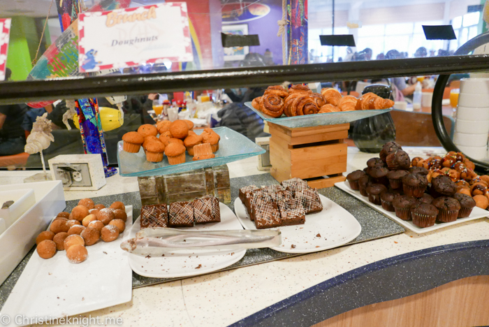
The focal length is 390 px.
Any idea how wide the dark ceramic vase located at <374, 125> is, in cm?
13.3 centimeters.

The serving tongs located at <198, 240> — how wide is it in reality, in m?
0.034 meters.

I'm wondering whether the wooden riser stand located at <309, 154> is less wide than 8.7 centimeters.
No.

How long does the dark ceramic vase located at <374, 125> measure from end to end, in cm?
22.1 centimeters.

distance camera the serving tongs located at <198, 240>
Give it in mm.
745 millimeters.

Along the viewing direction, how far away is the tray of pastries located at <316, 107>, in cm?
96.7 centimeters.

